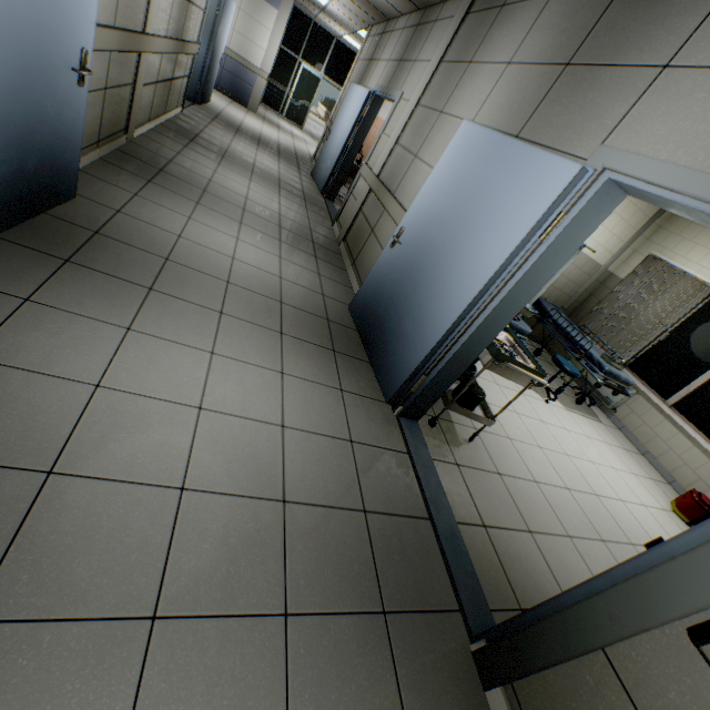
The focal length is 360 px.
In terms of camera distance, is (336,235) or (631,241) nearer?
(336,235)

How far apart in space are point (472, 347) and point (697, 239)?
6.04 m

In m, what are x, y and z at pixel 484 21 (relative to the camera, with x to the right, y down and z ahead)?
(1.33, -3.44, 3.67)

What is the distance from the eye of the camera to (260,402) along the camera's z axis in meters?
2.29

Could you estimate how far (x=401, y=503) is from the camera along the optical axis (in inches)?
89.0

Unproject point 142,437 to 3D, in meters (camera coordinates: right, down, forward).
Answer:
(-1.03, 0.40, 1.73)

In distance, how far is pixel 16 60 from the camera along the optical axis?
1.80 metres

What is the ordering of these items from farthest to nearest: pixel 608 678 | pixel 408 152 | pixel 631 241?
pixel 631 241
pixel 408 152
pixel 608 678

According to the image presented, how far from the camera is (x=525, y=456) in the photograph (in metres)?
3.57

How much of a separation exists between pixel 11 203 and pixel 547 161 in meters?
3.28

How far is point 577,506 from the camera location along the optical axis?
132 inches

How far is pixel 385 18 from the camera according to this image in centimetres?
714

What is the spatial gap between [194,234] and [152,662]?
3318 mm

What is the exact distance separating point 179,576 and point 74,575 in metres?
0.34

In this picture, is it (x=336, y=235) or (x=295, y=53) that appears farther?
(x=295, y=53)

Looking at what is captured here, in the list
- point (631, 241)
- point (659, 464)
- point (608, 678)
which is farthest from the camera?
point (631, 241)

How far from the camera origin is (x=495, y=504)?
108 inches

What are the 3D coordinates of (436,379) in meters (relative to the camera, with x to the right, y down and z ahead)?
(0.62, 0.19, 2.71)

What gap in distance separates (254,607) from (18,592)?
0.78m

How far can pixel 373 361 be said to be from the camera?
3.27m

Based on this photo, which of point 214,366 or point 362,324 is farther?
point 362,324

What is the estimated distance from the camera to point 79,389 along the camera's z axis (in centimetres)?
174

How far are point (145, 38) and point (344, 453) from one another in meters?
4.72
